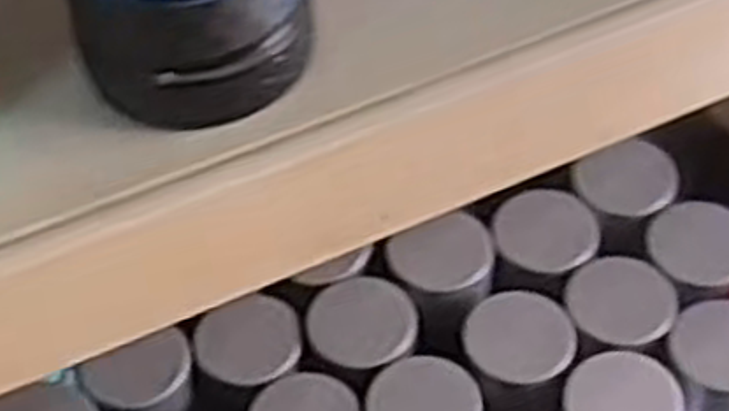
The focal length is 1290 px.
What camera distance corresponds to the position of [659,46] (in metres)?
0.40

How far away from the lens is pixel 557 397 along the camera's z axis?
697 millimetres

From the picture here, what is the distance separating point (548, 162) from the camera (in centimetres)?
41.4

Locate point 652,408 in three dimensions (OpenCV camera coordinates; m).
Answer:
(0.154, 0.108, 0.680)

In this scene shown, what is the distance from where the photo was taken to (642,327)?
2.380 ft

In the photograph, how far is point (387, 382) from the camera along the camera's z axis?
696 mm

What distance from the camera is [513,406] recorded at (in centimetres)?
70.5

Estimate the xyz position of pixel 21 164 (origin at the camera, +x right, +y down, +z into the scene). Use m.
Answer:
(-0.095, -0.011, 0.358)

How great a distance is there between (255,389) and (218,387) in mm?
35

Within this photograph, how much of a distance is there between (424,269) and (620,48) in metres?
0.38

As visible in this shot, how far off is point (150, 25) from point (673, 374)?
1.443 feet

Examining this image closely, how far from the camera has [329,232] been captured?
1.272 feet

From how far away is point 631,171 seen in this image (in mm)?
790

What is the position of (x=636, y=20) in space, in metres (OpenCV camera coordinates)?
(0.081, -0.055, 0.389)

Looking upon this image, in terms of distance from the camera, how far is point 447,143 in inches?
15.42
